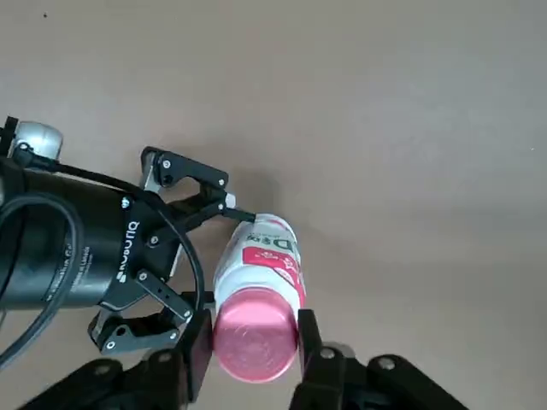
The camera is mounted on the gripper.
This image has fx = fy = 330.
In gripper coordinates, how is the bottle offset from the fingertips (centimeters)?
Answer:
Right 0.1 cm, up 1.6 cm, forward 1.1 cm.
depth of the pink cap
Give it in centimeters.
Answer:
14.3 cm.
